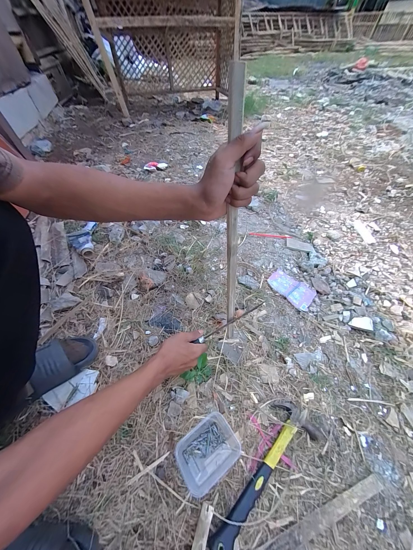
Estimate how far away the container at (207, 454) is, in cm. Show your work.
Edge pixels: (182, 478), (233, 431)
Actual size ~ 13.4 cm
Size in pixels = sqrt((233 - 182)**2 + (478 - 431)**2) = 69 px
Focal length ~ 190 px
Distance from the camera = focal length * actual size / size in pixels = 190 * 13.4 / 69 = 36.9 cm
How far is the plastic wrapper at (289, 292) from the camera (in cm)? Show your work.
Edge pixels: (270, 275), (311, 304)
Actual size ~ 17.3 cm
Size in pixels = sqrt((311 - 270)**2 + (304 - 275)**2) = 50 px
Distance from the camera = focal length * actual size / size in pixels = 190 * 17.3 / 50 = 65.7 cm
